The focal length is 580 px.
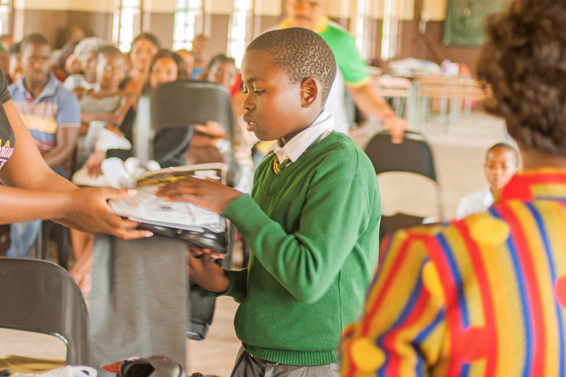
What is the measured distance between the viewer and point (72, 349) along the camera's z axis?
1.30 metres

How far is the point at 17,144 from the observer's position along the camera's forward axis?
1307 millimetres

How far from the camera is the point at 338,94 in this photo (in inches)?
101

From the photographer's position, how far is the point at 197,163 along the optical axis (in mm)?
3156

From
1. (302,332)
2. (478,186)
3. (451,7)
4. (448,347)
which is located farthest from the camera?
(451,7)

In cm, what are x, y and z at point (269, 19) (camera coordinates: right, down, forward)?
(-36, -437, 1489)

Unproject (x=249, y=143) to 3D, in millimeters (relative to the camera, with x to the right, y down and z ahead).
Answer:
(-189, -256, 3256)

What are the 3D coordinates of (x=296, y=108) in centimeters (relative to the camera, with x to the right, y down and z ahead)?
(2, -15, 110)

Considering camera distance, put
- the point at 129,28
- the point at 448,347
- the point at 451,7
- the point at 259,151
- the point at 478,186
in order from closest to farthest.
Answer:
the point at 448,347
the point at 259,151
the point at 478,186
the point at 129,28
the point at 451,7

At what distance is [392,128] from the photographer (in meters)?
2.78

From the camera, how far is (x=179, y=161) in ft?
10.4

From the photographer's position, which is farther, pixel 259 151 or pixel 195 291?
pixel 259 151

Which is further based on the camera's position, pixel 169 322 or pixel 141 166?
pixel 141 166

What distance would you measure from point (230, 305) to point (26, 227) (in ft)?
3.91

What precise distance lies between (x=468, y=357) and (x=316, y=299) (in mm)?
443

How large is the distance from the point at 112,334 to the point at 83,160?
2.34m

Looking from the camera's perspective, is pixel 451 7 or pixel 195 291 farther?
pixel 451 7

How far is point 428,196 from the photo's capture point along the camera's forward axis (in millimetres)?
5965

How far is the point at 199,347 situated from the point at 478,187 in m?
4.35

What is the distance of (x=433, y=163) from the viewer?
8.96 feet

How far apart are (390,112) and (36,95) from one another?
6.66 ft

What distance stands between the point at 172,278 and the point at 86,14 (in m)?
13.7

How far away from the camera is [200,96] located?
9.77 ft
